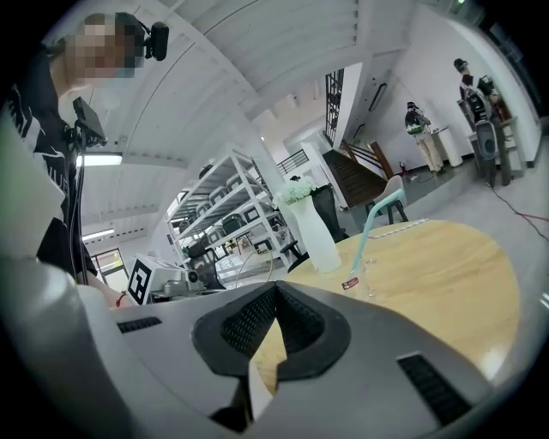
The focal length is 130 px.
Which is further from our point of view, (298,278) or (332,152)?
(332,152)

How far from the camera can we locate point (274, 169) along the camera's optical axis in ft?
5.66

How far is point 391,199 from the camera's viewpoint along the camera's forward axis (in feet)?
0.51

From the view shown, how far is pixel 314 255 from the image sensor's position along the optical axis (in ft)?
1.25

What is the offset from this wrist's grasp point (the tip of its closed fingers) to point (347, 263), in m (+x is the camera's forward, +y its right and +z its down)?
(0.246, 0.225, 0.084)

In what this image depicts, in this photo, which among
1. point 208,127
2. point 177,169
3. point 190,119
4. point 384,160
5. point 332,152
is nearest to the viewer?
point 190,119

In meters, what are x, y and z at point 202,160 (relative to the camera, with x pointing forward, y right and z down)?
(2.220, -1.434, -1.139)

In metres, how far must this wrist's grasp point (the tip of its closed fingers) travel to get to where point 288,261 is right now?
1.31

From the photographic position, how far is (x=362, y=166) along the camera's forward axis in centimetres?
370.1

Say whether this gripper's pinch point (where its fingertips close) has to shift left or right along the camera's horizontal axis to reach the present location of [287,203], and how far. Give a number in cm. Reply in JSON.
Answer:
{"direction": "right", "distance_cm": 4.3}

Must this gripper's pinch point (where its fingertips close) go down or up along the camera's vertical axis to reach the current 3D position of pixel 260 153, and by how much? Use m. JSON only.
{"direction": "up", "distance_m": 0.993}

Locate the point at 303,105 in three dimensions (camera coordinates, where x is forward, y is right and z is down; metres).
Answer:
(5.169, 1.352, -5.623)

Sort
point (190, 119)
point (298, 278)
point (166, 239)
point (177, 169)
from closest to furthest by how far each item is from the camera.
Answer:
point (298, 278), point (190, 119), point (177, 169), point (166, 239)

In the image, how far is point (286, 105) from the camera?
17.059ft

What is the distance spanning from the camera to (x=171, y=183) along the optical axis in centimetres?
254.2

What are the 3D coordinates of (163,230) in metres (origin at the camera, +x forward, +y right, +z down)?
(4.411, -4.714, 0.482)

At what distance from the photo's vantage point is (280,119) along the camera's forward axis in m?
5.63

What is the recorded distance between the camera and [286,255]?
1.35 metres

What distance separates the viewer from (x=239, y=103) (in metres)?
1.65

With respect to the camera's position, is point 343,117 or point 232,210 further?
point 343,117

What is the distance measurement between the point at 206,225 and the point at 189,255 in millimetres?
674

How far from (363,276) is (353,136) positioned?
6.09 meters

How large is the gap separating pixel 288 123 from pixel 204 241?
665.5cm

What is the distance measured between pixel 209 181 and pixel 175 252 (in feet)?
15.90

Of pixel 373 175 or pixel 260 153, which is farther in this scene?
pixel 373 175

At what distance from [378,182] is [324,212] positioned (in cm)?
314.8

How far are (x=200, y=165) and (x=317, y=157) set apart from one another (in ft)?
9.28
